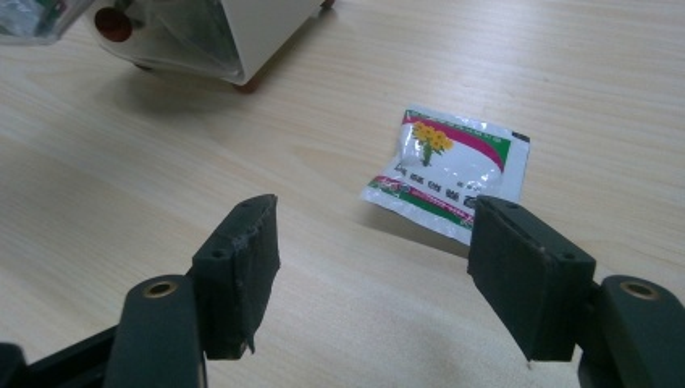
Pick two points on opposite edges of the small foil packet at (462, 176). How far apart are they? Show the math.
Actual size ≈ 6.2 cm
Edges: (398, 150), (518, 199)
Size in pixels = √((518 - 398)² + (199 - 150)²) = 130 px
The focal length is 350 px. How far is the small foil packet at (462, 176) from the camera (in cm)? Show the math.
Distance from the camera = focal length · actual size / size in pixels = 350 · 6.2 / 130 = 16.7 cm
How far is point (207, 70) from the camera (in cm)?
20.9
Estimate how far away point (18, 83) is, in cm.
26.6
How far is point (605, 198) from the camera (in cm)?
16.6
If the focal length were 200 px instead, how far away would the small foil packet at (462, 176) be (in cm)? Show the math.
Distance from the camera = focal length · actual size / size in pixels = 200 · 6.2 / 130 = 9.5 cm
